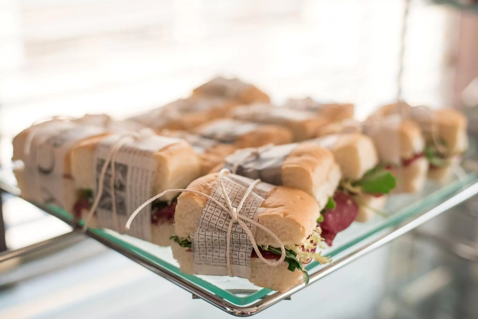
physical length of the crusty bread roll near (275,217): 90 millimeters
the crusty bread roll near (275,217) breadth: 62 millimeters
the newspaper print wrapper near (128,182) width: 43 millimeters
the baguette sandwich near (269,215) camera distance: 514 millimeters
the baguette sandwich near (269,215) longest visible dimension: 96 millimeters
